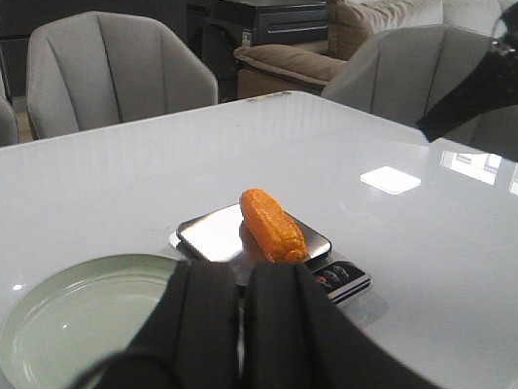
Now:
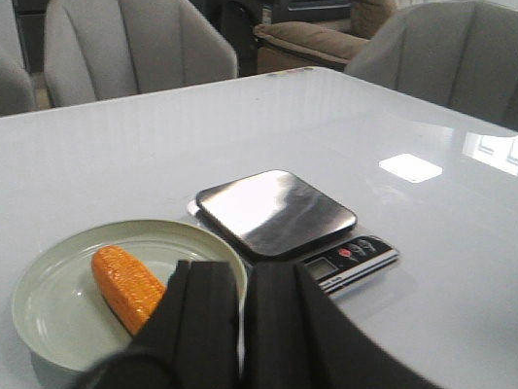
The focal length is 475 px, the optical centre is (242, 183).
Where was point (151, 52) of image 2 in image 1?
[132, 79]
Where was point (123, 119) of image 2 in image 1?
[106, 149]
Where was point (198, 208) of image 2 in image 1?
[179, 240]
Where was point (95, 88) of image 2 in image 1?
[77, 115]
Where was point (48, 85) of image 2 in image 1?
[30, 114]
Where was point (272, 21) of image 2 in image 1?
[252, 44]
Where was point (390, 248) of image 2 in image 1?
[363, 273]
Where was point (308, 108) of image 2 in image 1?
[287, 133]
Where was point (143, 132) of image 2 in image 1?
[125, 162]
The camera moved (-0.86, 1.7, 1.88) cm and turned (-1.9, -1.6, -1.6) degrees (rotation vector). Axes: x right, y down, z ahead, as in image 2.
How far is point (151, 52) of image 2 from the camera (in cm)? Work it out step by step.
Same point in image 1: (132, 79)
Lens distortion: small
Without the rotation = (132, 79) rotated by (1.9, 1.6, 1.6) degrees = (148, 60)
Parallax in y = 60 - 52 = 8 px, too small to triangulate
Estimated depth ≈ 126.1 cm
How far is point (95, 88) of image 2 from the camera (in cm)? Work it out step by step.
Same point in image 1: (77, 115)
Lens distortion: small
Without the rotation = (77, 115) rotated by (1.9, 1.6, 1.6) degrees = (93, 95)
Parallax in y = 95 - 88 = 7 px, too small to triangulate
Estimated depth ≈ 119.1 cm
